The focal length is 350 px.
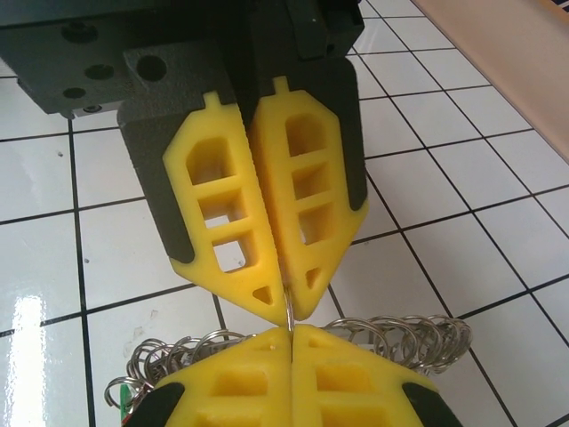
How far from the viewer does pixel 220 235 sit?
0.087 meters

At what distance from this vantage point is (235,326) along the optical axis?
285mm

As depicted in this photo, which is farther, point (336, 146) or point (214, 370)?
point (336, 146)

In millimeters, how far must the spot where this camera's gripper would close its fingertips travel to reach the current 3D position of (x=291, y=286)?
16

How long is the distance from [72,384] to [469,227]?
395 mm

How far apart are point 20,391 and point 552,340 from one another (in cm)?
44.0

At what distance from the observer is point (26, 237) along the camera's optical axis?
29.5 centimetres

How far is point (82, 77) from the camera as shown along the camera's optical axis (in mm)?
87

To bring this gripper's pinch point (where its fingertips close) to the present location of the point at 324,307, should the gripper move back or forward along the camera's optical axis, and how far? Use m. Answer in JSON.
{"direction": "forward", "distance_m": 0.214}

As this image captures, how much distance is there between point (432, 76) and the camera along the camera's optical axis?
0.540 m

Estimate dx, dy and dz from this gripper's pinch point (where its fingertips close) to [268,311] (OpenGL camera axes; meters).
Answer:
(-0.006, 0.009, -0.001)

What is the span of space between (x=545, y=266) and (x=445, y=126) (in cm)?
21.3

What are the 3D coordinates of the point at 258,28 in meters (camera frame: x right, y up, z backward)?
(-0.006, 0.044, -0.081)

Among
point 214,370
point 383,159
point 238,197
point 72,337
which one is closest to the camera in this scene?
point 214,370

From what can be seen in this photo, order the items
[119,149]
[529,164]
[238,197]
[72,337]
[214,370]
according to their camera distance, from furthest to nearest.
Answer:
1. [529,164]
2. [119,149]
3. [72,337]
4. [238,197]
5. [214,370]

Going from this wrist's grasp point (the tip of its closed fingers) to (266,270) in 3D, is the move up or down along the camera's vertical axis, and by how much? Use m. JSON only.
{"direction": "up", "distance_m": 0.020}

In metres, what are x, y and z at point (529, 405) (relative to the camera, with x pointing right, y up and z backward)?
(0.204, -0.157, -0.290)

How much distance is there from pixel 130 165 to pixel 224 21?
0.306m

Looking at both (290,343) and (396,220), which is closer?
(290,343)

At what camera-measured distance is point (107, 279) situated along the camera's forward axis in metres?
0.288

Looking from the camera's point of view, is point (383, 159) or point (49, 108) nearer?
point (49, 108)

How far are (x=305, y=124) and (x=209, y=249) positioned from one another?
0.132ft

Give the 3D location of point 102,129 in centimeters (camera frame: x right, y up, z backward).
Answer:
(-19.5, 9.4, -37.4)

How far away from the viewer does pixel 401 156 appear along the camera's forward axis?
0.429 m

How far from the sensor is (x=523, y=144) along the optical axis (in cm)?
48.3

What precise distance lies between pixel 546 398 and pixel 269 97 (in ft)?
1.177

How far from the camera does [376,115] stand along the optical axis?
46.4 cm
